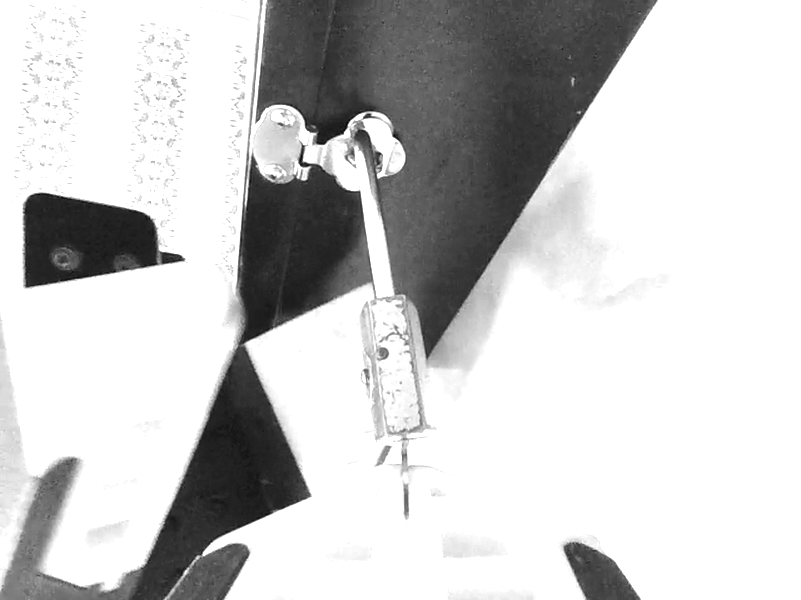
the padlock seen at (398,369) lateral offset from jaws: left by 0.1 centimetres
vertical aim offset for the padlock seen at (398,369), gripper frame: up by 2.4 centimetres
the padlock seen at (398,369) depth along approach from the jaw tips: 0.6 centimetres
